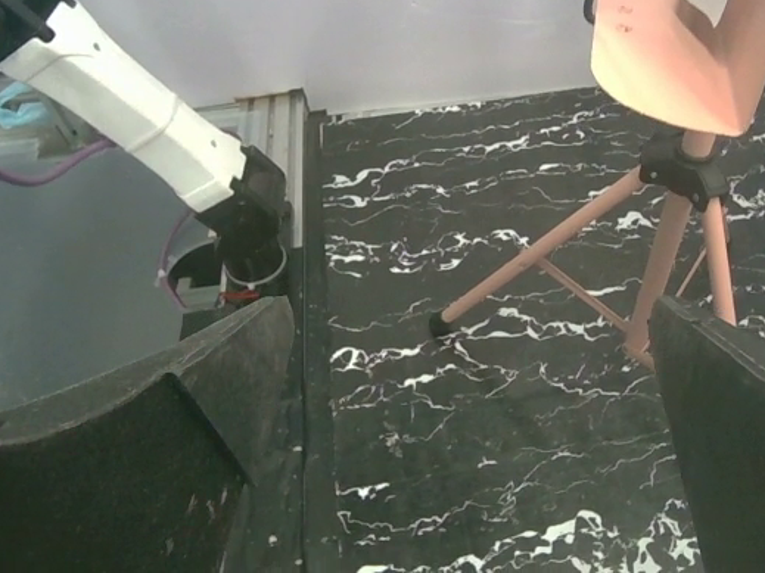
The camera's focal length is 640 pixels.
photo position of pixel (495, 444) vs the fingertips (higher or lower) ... Lower
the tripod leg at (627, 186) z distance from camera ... 0.448 metres
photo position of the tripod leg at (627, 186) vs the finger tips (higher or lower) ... Higher
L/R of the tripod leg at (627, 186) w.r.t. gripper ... Right
